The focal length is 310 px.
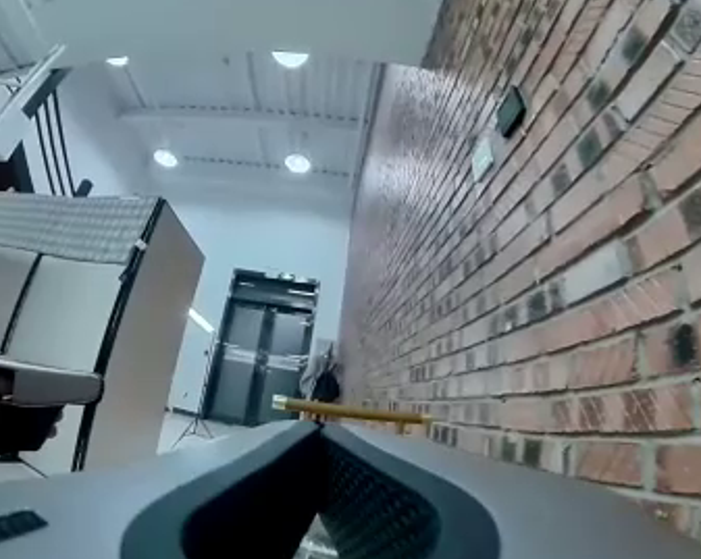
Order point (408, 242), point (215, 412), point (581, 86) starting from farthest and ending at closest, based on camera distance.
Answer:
point (215, 412) → point (408, 242) → point (581, 86)

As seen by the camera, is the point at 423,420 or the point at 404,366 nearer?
the point at 423,420

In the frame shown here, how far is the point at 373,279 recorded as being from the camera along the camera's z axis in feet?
8.160

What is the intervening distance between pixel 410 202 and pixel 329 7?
109.3 cm

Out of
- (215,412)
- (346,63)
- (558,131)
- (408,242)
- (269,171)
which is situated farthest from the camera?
(269,171)

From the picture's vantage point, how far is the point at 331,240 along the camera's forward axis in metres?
7.005

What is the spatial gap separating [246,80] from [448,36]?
211.96 inches

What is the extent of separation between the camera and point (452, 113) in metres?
1.016

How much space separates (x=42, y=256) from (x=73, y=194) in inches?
122.48

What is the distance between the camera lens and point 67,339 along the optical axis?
1.376m

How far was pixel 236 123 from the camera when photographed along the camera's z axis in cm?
581.9

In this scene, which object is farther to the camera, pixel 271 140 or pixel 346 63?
pixel 271 140

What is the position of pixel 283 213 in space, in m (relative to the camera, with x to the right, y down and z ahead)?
(-1.554, -1.566, 7.104)

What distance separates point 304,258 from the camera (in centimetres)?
678.0

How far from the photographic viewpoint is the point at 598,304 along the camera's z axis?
0.369m

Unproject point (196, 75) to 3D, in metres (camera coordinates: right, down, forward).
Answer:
(-2.904, -3.934, 4.905)

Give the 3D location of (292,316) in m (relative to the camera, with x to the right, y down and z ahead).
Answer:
(-1.219, 0.793, 6.464)

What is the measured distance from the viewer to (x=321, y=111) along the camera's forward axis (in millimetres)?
5740

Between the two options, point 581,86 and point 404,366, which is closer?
point 581,86

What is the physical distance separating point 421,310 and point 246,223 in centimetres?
649.2

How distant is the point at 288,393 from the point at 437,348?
18.428ft

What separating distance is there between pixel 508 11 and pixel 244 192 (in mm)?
7377

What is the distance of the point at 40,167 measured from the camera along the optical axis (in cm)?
304.8
